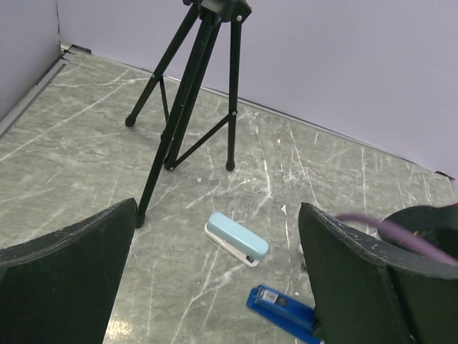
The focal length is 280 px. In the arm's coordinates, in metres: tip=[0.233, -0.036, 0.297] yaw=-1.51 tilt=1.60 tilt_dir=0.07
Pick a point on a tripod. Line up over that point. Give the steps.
Tripod: pixel (213, 12)
Going straight down, the gripper lands at: (142, 326)
Offset right in the image ≈ -0.018 m (measured in the arm's xy plane; from this camera angle, the point appears right of the landing spot)
Offset up in the image ≈ 0.217 m
Image right, in the arm's axes = (cos(yaw), sin(yaw)) = (cos(-1.51), sin(-1.51)) = (0.061, -0.998)
Image up, in the arm's axes = (-sin(yaw), cos(yaw)) = (0.998, 0.061)
Move = offset right × image right + offset up × image up = -0.018 × (0.061, -0.998) + 0.217 × (0.998, 0.061) = (0.215, 0.031) m
New position = tip + move = (0.233, -0.036) + (0.215, 0.031) = (0.448, -0.005) m
Length of the move = √(0.215² + 0.031²) = 0.217 m
Lined up to begin with (within 0.02 m)? 0.217 ≥ 0.02, so no
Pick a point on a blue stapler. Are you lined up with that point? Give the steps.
Blue stapler: pixel (234, 238)
Going straight down, the gripper lands at: (142, 326)
Offset right in the image ≈ 0.108 m
Offset up in the image ≈ 0.123 m
Image right, in the arm's axes = (cos(yaw), sin(yaw)) = (cos(-1.51), sin(-1.51)) = (0.061, -0.998)
Image up, in the arm's axes = (-sin(yaw), cos(yaw)) = (0.998, 0.061)
Move = offset right × image right + offset up × image up = 0.108 × (0.061, -0.998) + 0.123 × (0.998, 0.061) = (0.129, -0.100) m
New position = tip + move = (0.233, -0.036) + (0.129, -0.100) = (0.362, -0.136) m
Length of the move = √(0.129² + (-0.100)²) = 0.163 m
Lined up (within 0.02 m)? 0.163 ≥ 0.02, so no
